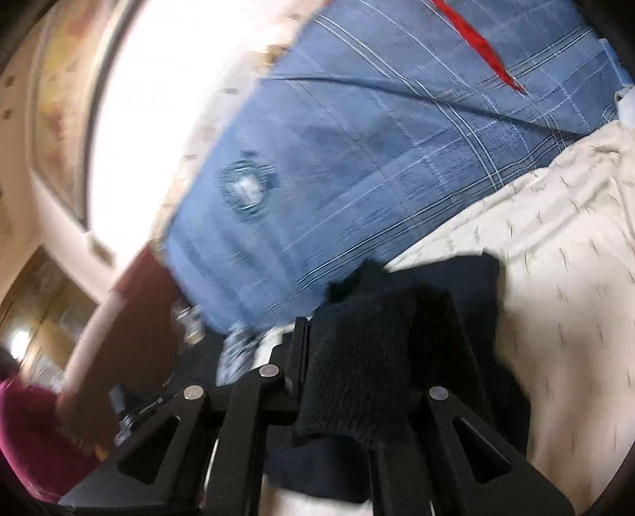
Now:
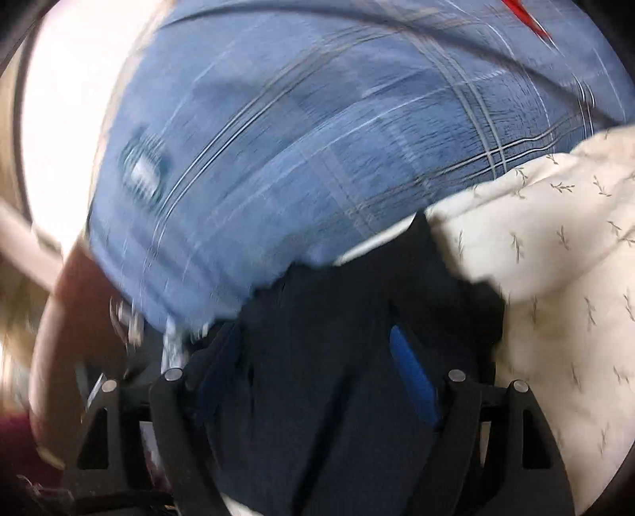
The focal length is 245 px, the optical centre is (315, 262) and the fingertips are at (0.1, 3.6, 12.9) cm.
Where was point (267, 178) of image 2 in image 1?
[353, 196]
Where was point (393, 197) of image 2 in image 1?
[433, 208]
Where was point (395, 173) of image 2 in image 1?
[434, 192]
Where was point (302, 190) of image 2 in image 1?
[376, 204]
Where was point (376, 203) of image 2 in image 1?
[423, 212]
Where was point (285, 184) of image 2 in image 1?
[365, 200]
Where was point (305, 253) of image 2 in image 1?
[374, 250]
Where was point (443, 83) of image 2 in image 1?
[459, 135]
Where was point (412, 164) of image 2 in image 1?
[444, 186]
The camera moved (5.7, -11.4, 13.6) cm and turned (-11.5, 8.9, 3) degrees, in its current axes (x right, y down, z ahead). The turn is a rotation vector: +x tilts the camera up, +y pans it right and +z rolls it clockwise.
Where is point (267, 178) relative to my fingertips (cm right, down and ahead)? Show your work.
Same point in image 1: (353, 196)
Lens distortion: too large to triangulate
Depth by eye ≈ 31.0 cm
Right of the camera ≈ -6.4 cm
Down from the camera ≈ -11.2 cm
From the fingertips = (right, down, depth) - fingertips = (-6.4, -11.2, 31.0) - (0.1, 3.6, 12.9) = (-6.5, -14.8, 18.1) cm
Between the fingers? no
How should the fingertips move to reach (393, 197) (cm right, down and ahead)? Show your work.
Same point in image 1: (433, 208)
Lens distortion: too large to triangulate
Depth by eye ≈ 27.7 cm
Right of the camera ≈ 9.4 cm
Down from the camera ≈ -7.9 cm
From the fingertips = (right, down, depth) - fingertips = (9.4, -7.9, 27.7) - (0.1, 3.6, 12.9) = (9.3, -11.5, 14.8) cm
Between the fingers? no
